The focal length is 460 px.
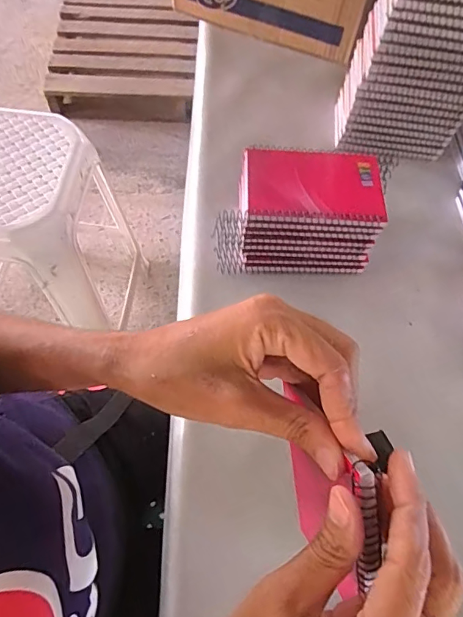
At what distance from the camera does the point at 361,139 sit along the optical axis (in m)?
0.567

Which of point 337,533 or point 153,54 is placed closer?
point 337,533

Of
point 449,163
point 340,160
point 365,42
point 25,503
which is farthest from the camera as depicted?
point 449,163

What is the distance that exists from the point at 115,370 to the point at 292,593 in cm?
13.2

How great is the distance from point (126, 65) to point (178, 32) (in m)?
0.225

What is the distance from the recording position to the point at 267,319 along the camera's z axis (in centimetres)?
21.7

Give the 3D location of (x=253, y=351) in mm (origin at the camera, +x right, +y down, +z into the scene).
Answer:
(10, 21, 223)

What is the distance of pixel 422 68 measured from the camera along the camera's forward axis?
0.478 m

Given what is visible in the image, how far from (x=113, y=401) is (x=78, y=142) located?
0.548 meters

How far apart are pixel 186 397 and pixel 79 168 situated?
766mm

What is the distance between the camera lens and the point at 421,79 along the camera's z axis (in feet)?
1.600

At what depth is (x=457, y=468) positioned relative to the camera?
1.387ft

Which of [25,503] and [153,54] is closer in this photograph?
[25,503]

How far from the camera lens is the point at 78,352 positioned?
257 millimetres

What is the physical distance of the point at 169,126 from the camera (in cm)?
165.2

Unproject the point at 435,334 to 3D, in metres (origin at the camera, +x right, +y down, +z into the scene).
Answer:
(0.213, 0.027, 0.482)

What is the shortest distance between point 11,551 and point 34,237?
0.663 m

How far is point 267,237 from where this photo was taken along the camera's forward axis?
0.450 meters

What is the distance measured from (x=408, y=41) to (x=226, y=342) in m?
0.401

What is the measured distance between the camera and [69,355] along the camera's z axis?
259 millimetres

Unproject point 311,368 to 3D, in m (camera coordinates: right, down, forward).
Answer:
(0.037, 0.028, 0.212)

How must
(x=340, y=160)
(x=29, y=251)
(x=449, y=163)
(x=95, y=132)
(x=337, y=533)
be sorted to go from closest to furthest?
(x=337, y=533)
(x=340, y=160)
(x=449, y=163)
(x=29, y=251)
(x=95, y=132)

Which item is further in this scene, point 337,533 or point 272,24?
point 272,24
